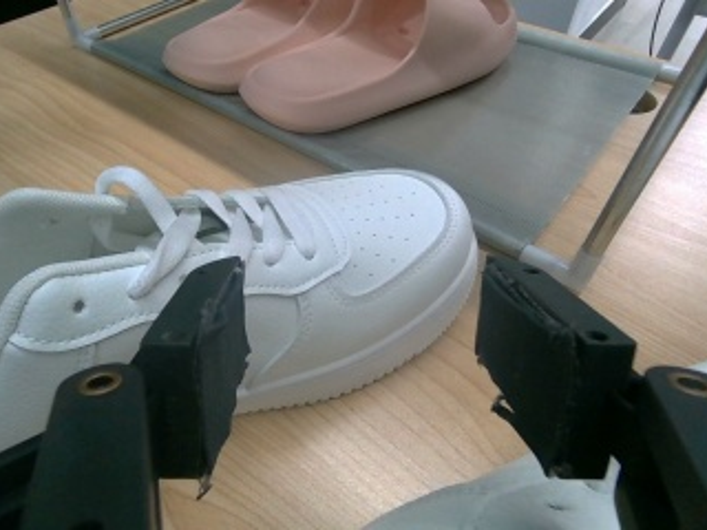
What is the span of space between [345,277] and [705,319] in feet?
0.63

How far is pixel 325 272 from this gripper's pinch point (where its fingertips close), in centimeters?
6.7

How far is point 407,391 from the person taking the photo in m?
0.22

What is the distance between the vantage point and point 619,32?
190.7cm

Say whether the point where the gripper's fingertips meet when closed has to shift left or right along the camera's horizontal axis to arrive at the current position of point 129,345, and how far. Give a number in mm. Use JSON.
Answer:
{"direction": "left", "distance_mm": 66}

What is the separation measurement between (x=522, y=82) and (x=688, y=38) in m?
1.45

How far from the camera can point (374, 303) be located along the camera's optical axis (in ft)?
0.62

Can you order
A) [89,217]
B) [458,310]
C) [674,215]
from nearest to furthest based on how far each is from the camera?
1. [89,217]
2. [458,310]
3. [674,215]

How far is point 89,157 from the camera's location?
12.94 inches

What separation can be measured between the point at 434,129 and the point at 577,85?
0.14 meters

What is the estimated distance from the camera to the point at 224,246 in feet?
0.54

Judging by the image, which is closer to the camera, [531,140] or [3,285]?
[3,285]

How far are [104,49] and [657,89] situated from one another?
47.3 cm

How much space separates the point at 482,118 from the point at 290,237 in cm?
23.8

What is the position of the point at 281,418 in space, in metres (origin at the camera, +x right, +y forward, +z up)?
(-0.032, 0.208, -0.067)

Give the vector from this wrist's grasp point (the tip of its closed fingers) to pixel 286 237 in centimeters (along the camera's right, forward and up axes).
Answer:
(-2.7, 6.7, 1.7)

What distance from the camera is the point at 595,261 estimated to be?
0.24 metres

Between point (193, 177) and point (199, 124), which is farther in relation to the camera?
point (199, 124)

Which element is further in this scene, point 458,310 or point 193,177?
point 193,177

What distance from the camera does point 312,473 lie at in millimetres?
193

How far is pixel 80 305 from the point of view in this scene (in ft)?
0.42

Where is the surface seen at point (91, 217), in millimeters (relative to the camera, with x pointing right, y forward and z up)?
(-93, 163, 17)

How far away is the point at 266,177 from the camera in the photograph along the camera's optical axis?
316 mm

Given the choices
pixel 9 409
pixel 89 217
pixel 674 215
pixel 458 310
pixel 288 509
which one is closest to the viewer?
pixel 9 409

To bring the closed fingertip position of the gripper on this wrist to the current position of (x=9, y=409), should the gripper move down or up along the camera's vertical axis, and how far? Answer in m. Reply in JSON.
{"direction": "down", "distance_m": 0.033}

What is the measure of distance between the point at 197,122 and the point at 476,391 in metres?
0.28

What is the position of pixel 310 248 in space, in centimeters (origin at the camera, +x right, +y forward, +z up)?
(-1.6, 17.9, 0.6)
